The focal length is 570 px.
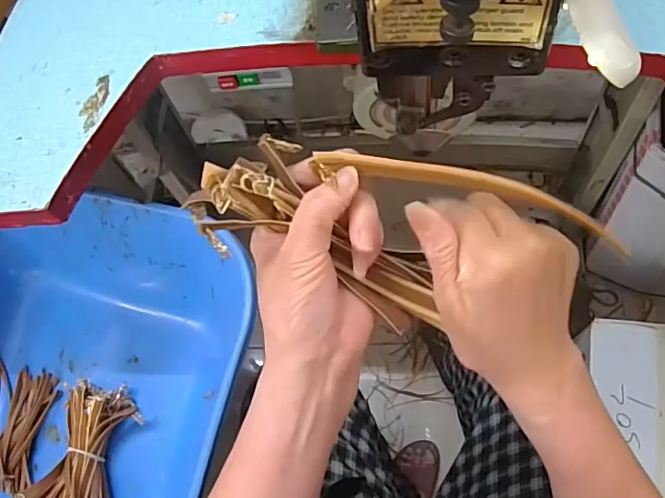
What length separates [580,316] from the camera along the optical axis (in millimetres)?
1000

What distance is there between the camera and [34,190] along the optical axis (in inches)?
18.62

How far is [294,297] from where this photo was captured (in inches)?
11.09

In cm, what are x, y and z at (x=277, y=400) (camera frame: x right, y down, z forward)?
(-3.0, 8.1, 29.6)

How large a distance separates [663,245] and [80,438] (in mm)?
926

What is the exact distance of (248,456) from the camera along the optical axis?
30.6 centimetres

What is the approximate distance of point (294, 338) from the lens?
285 mm

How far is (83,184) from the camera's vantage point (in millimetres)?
498

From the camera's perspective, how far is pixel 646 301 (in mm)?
1008

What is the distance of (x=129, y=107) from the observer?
1.691ft

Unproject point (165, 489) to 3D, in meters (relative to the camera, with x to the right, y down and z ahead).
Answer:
(-0.215, 0.297, 0.640)

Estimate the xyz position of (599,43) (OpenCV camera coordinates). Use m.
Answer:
(0.086, -0.070, 0.163)

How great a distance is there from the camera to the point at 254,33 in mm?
510
